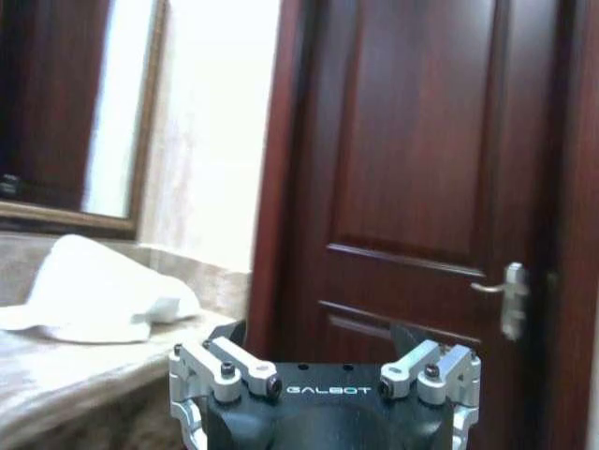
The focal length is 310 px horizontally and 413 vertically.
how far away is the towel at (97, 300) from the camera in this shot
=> about 62.2 centimetres
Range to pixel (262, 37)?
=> about 98.9 centimetres
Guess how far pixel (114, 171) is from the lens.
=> about 110.7 centimetres
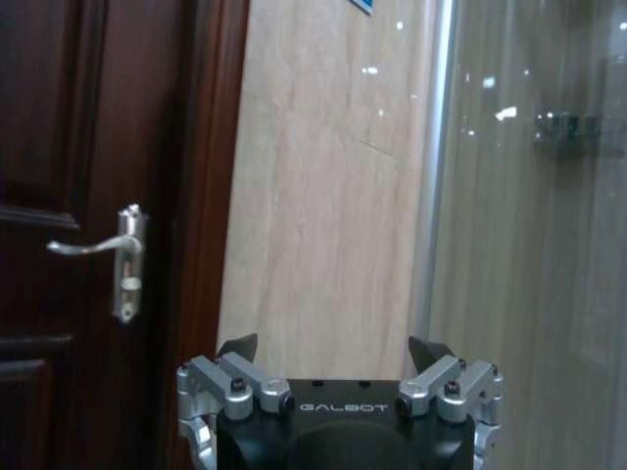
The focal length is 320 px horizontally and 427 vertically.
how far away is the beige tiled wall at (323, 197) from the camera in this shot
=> about 65.2 centimetres
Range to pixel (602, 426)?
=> about 53.6 centimetres
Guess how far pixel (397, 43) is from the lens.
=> about 76.5 centimetres
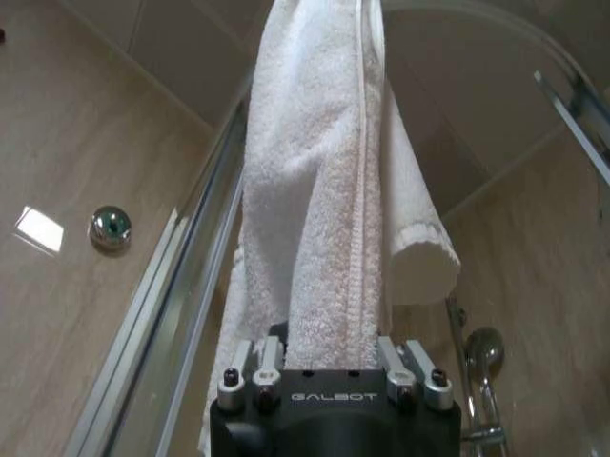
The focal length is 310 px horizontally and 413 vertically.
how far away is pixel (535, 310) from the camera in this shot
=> about 83.7 centimetres
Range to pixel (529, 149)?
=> about 100.6 centimetres
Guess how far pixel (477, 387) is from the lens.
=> about 86.5 centimetres
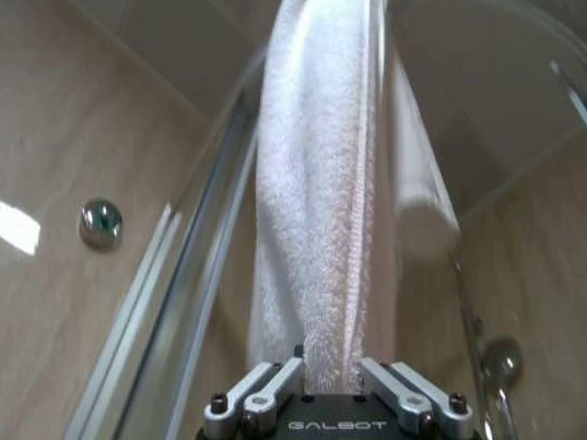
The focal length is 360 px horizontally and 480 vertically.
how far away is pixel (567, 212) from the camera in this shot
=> about 94.0 centimetres
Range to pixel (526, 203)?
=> about 105.1 centimetres
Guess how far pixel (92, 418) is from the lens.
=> about 68.3 centimetres
